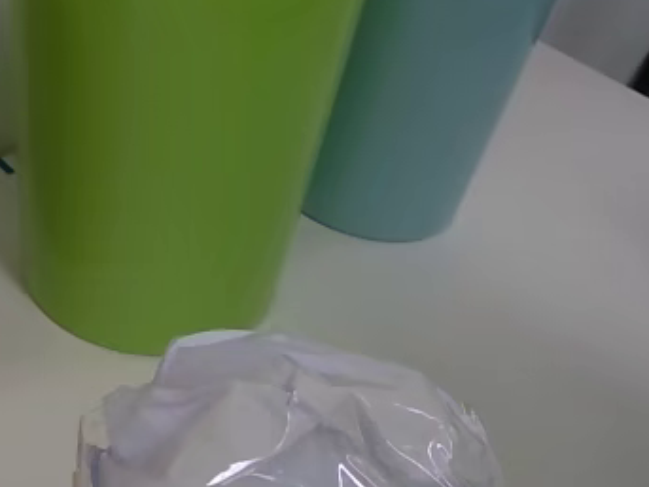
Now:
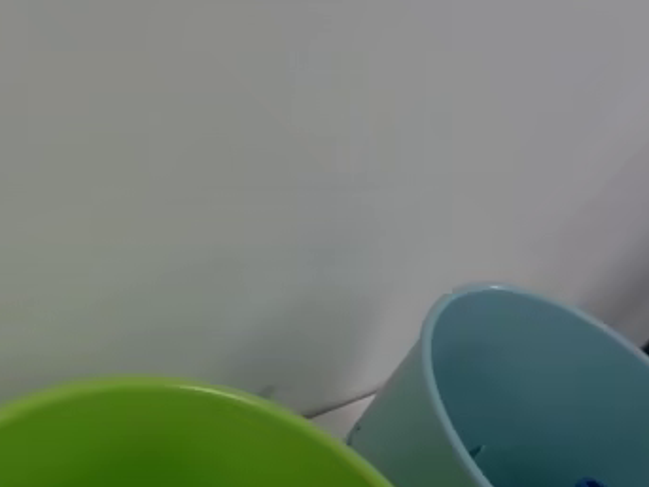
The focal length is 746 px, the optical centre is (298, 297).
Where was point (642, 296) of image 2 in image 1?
[591, 13]
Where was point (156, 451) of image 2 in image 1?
out of view
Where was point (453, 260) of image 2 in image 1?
out of view
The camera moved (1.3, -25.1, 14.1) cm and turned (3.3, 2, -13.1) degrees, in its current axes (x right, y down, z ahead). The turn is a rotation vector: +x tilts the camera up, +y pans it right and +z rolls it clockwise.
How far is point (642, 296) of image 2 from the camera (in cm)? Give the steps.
In image 1: (591, 13)
Lens distortion: small
Without the rotation = (591, 13) rotated by (-3.3, -2, 13.1) degrees = (607, 132)
Shift in y = 132 - 296 = -164 px
Pixels from centre = 132 - 297 = -165 px
Depth = (focal length * move down - pixels from centre * move ahead) / shift = (746 * (-25.1) - (-165) * 14.1) / (-164) = (-18724.6 - (-2326.5)) / (-164) = -16398.1 / (-164) = 100.0 cm
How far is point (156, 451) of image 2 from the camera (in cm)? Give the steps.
In image 1: out of view, so can't triangulate
Depth by eye ≈ 24.2 cm
